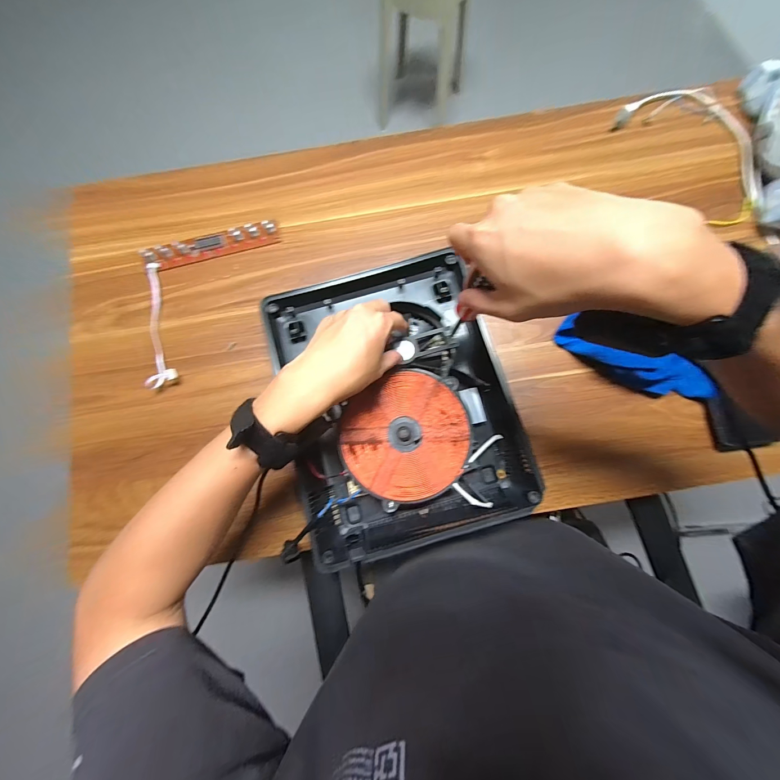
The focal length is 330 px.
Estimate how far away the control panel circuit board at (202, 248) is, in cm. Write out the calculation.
Opposite edges: (143, 262), (278, 230)
True span: about 20.5 cm
Span in the image = sqrt((278 - 143)^2 + (262 - 230)^2) = 139 px
Distance from the camera = focal length * true span / span in the image = 330 * 20.5 / 139 = 48.7 cm
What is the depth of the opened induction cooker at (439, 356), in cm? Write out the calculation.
Opposite edges: (343, 277), (419, 548)
True span: about 36.2 cm
Span in the image = sqrt((419 - 343)^2 + (548 - 277)^2) = 281 px
Distance from the camera = focal length * true span / span in the image = 330 * 36.2 / 281 = 42.5 cm
